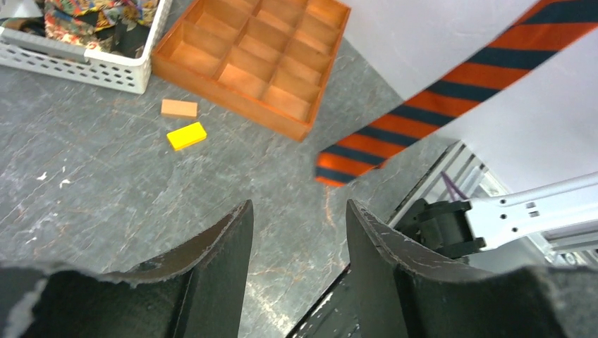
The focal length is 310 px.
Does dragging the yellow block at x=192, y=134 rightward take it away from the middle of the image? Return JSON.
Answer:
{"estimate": "no"}
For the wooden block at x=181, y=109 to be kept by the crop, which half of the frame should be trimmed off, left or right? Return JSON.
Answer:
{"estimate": "right"}
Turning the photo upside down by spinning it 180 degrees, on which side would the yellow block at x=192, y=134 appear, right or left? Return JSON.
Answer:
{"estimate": "right"}
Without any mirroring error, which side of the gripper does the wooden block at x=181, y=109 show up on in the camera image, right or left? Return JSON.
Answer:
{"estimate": "left"}
